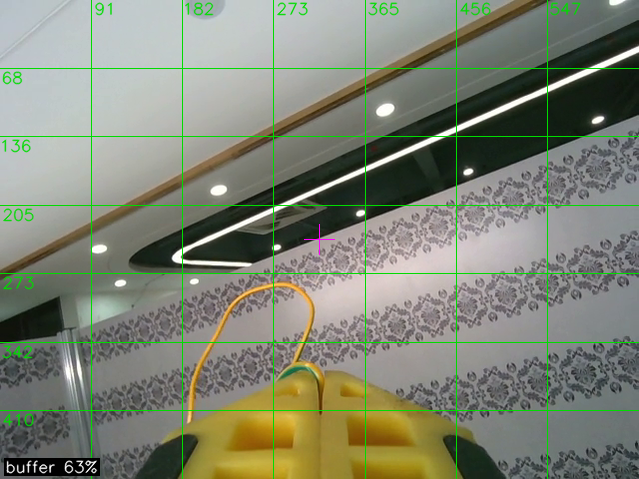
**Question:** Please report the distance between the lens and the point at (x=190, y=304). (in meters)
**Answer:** It's roughly 0.82 m from the lens.

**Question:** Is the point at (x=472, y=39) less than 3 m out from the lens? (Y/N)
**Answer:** Y.

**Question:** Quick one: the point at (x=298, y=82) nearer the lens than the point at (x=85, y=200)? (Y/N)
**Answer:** Y.

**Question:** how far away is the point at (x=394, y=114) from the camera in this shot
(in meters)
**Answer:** 2.65 m.

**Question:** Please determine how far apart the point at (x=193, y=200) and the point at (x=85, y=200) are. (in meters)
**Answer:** It comes to 0.71 m.

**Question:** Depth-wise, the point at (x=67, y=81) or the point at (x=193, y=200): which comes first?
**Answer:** The point at (x=67, y=81), it seems.

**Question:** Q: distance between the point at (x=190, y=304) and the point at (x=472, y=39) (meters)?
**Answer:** I'd say 2.13 m.

